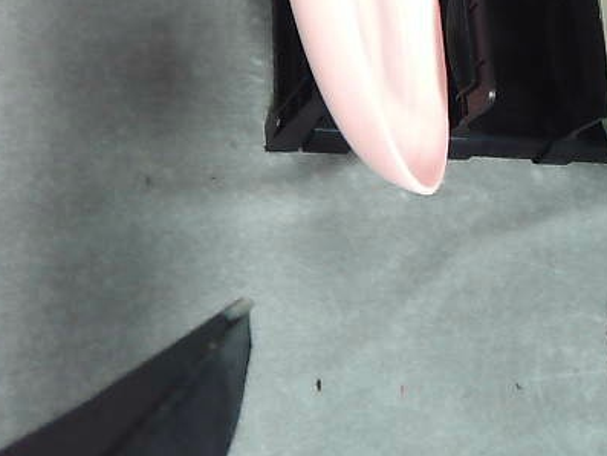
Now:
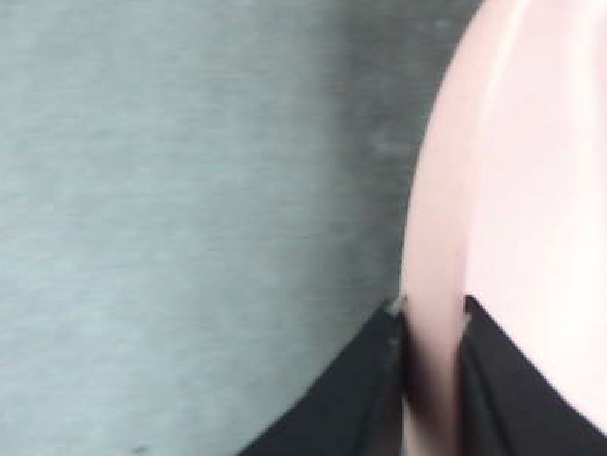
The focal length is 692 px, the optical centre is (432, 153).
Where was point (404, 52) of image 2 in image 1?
out of view
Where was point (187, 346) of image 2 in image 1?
[11, 79]
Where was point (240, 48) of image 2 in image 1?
out of view
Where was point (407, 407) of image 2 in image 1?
on the gripper
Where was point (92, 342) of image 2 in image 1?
out of view
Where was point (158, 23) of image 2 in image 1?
out of view
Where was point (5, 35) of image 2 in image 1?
out of view
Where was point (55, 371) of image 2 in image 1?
out of view
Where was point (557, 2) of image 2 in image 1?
out of view
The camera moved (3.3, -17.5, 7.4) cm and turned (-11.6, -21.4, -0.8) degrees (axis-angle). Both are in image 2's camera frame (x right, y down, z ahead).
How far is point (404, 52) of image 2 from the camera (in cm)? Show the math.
Match in image 1: out of view, so can't triangulate
Depth: about 28.4 cm
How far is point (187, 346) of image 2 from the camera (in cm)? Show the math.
Match in image 1: (11, 79)
Lens distortion: small
With the camera's turn undone = (11, 79) rotated by (11.6, 21.4, 0.8) degrees = (304, -53)
Shift in y = -53 - 346 = -399 px
Pixels from centre = -53 - 153 = -206 px
Depth = (focal length * move down - pixels from centre * move ahead) / shift = (692 * (-17.5) - (-206) * 7.4) / (-399) = (-12110 - (-1524.4)) / (-399) = -10585.6 / (-399) = 26.5 cm
